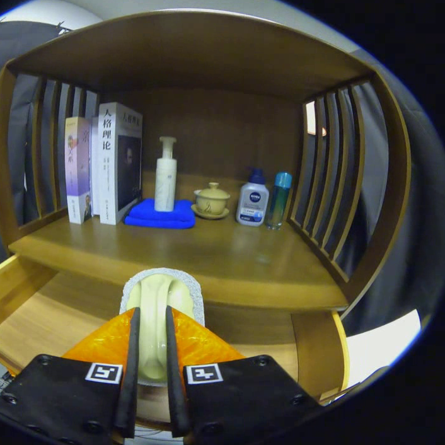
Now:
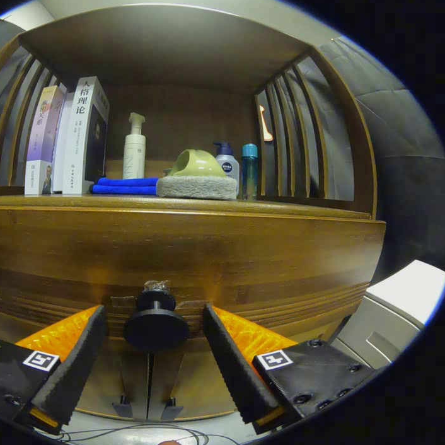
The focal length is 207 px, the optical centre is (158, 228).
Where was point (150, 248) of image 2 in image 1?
hidden
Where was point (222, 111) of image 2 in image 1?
[265, 123]
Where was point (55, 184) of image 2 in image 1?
[94, 210]
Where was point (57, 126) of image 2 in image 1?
[89, 156]
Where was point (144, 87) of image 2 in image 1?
[181, 91]
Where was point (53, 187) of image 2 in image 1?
[94, 211]
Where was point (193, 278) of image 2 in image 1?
hidden
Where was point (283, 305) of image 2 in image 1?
hidden
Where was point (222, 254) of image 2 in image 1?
hidden
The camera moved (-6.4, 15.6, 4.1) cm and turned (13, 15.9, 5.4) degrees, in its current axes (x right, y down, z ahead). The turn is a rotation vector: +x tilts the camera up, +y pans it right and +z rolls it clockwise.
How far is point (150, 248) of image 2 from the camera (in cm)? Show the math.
Same point in image 1: hidden, so can't triangulate
Estimated depth ~ 14.1 cm
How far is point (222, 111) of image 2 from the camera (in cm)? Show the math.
Same point in image 1: (265, 123)
Lens distortion: too large to triangulate
Estimated depth ~ 46.1 cm
